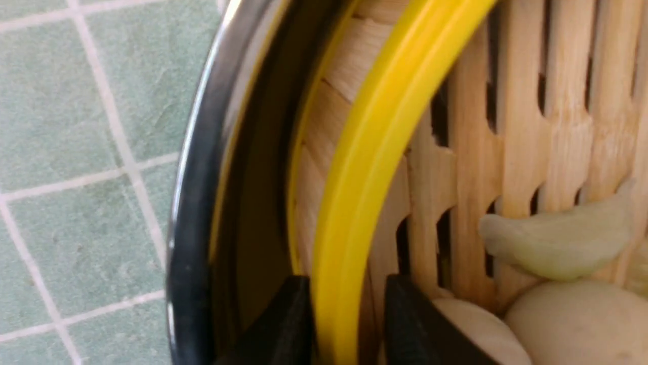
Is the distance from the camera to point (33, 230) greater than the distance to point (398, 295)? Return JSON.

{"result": true}

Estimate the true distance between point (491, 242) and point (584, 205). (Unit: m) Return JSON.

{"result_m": 0.030}

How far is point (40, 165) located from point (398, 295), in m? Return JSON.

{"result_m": 0.118}

